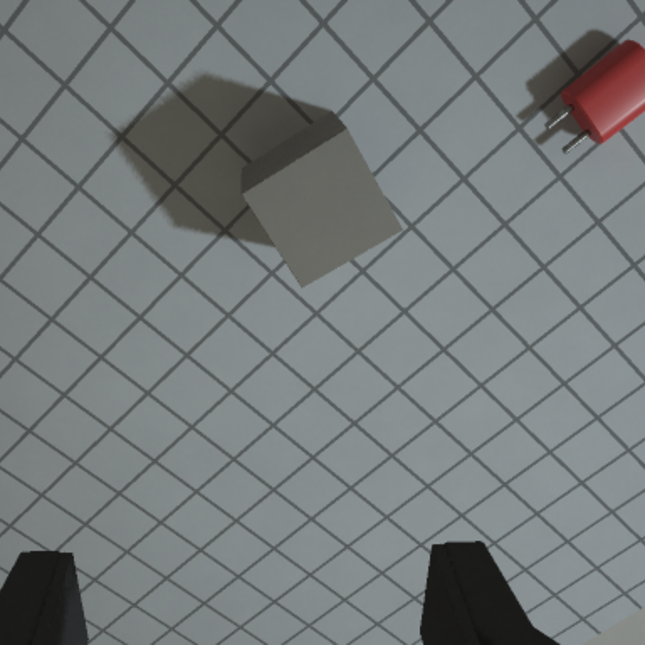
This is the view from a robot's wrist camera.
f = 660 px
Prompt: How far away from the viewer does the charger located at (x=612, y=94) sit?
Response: 14.4 in

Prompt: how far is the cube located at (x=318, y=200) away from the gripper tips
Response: 10.0 in

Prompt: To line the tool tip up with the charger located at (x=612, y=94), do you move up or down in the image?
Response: up

